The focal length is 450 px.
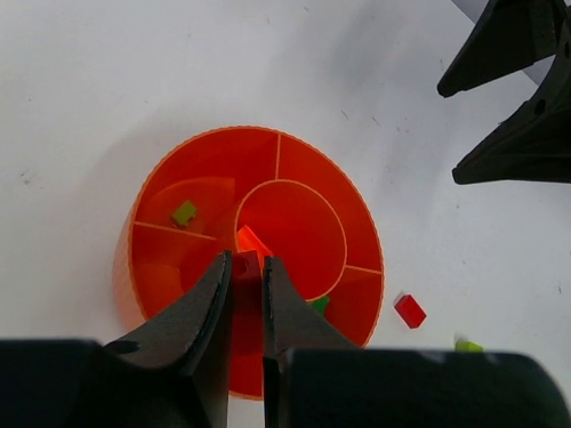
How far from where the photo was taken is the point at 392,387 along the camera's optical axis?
32 millimetres

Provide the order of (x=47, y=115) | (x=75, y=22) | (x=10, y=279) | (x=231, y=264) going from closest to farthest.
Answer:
(x=231, y=264) < (x=10, y=279) < (x=47, y=115) < (x=75, y=22)

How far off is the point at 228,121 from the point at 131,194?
10.5 cm

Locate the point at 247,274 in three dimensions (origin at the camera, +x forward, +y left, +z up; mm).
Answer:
(135, 12, -18)

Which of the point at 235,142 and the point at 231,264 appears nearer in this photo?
the point at 231,264

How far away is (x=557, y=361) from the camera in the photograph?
1.509 ft

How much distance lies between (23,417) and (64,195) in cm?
28.8

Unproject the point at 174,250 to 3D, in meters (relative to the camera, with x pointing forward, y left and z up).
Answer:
(0.256, 0.064, -0.021)

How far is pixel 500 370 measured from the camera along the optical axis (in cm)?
3.3

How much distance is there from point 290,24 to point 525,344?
1.279ft

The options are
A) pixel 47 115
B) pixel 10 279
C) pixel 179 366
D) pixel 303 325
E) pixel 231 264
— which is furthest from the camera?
pixel 47 115

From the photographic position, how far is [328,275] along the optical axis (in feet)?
0.759

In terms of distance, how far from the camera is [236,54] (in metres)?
0.392

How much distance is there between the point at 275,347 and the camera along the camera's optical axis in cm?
7.6

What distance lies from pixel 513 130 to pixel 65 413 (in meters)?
0.264

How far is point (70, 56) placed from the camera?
0.319 meters

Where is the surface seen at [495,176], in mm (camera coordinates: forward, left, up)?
(280, -129, 23)

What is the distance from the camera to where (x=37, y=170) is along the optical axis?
28.3 centimetres

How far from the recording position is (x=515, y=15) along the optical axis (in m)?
0.288

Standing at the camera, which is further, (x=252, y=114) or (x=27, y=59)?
(x=252, y=114)

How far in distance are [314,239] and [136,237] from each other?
97mm

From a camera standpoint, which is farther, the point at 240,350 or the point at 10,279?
the point at 10,279
